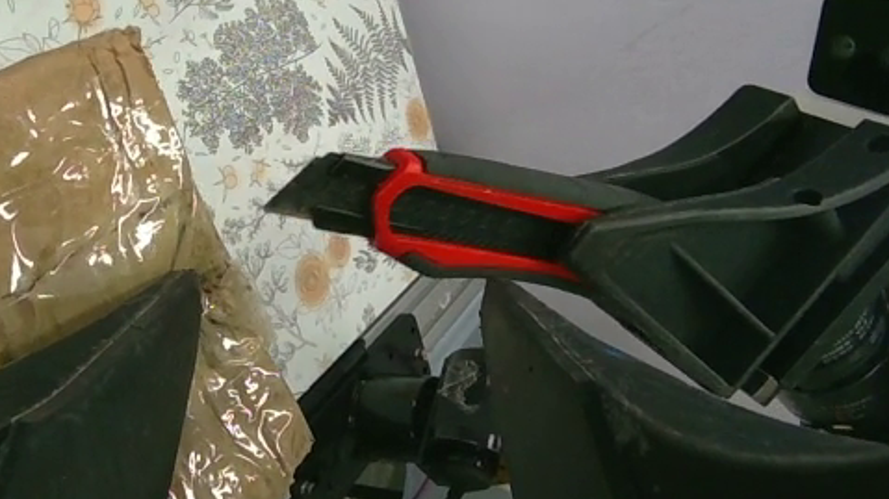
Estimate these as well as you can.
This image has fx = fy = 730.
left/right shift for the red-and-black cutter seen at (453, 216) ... right 2.9 centimetres
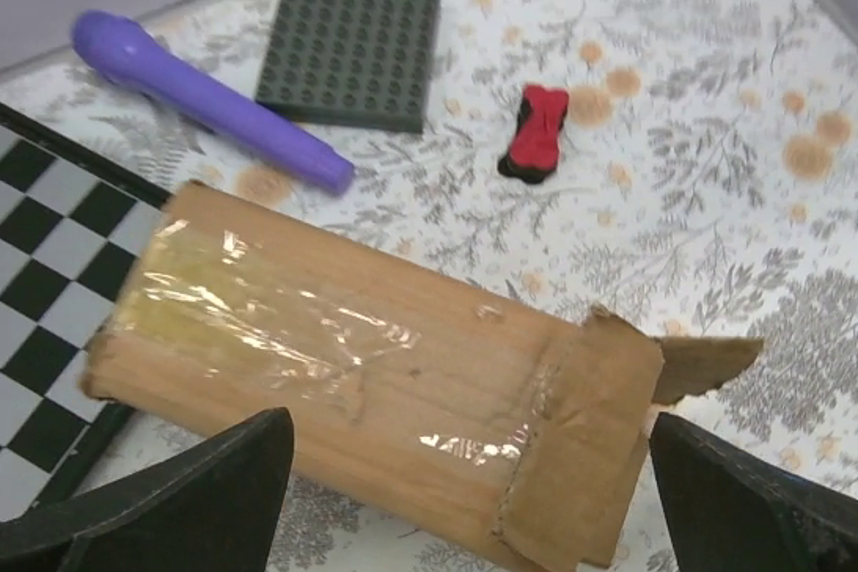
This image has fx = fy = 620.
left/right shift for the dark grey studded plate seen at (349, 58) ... left 10.0 centimetres
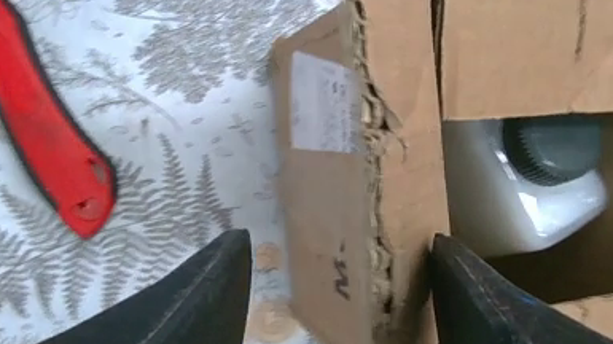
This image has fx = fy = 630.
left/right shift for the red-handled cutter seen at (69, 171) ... left 14.4 centimetres
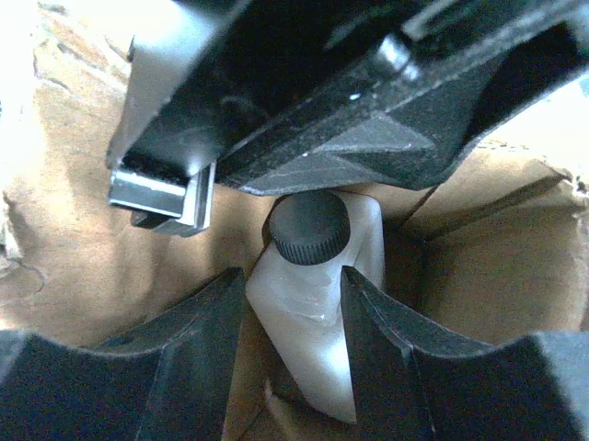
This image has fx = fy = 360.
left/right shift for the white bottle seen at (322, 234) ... right 1.3 centimetres
